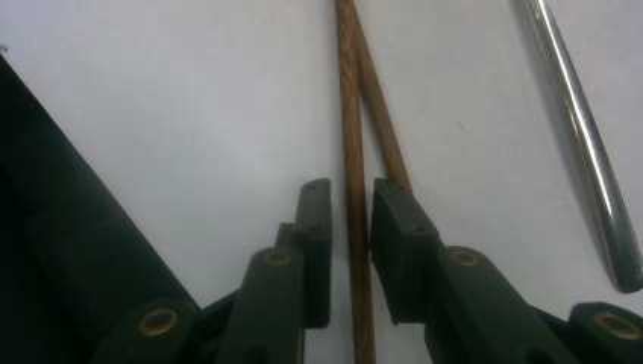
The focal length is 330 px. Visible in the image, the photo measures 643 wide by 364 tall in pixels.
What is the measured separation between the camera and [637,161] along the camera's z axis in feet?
0.38

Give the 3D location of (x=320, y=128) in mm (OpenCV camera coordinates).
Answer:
(0, -19, 116)

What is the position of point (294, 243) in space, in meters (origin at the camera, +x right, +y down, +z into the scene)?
(-0.006, 0.014, 0.073)

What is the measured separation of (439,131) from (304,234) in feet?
0.23

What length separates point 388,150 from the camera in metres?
0.12

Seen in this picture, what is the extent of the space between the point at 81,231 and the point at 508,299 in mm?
132

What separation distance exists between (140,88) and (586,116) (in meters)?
0.16

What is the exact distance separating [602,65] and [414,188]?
3.17 inches

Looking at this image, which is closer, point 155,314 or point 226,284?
point 155,314

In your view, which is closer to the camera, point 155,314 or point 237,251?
point 155,314

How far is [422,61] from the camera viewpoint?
4.61 inches

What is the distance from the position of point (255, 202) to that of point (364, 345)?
62 millimetres

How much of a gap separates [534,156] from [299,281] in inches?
3.96

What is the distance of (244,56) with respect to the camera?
0.384 feet

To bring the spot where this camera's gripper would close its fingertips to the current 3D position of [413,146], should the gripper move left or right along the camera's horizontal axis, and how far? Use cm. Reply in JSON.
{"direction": "right", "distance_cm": 2.4}

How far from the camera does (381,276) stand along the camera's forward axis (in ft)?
0.28

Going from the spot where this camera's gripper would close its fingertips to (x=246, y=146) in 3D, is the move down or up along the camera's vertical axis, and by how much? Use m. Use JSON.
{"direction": "up", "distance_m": 0.019}

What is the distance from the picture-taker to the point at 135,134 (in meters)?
0.12

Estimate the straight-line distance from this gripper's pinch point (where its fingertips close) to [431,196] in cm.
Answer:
3.0

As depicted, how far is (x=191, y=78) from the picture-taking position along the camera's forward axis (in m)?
0.12

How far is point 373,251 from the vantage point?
93 millimetres

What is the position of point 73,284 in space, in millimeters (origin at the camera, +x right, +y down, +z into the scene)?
(-89, 37, 117)

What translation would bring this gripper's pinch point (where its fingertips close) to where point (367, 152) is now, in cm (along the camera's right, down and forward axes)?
(0.8, -1.7, 0.4)

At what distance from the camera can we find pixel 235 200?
0.12m
